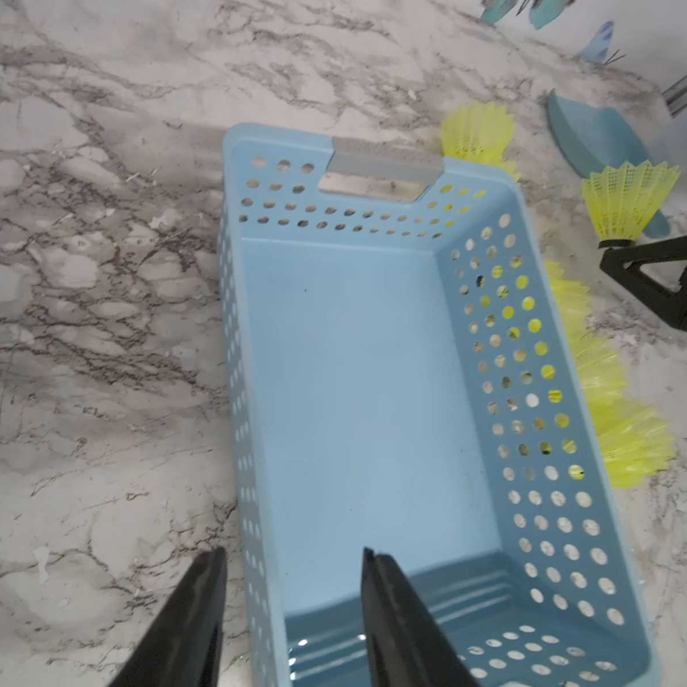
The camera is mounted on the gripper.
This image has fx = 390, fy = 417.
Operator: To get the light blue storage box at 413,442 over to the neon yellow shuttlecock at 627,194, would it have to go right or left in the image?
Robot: right
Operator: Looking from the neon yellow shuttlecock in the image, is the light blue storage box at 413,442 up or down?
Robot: down
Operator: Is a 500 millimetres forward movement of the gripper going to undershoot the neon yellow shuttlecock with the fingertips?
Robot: No.
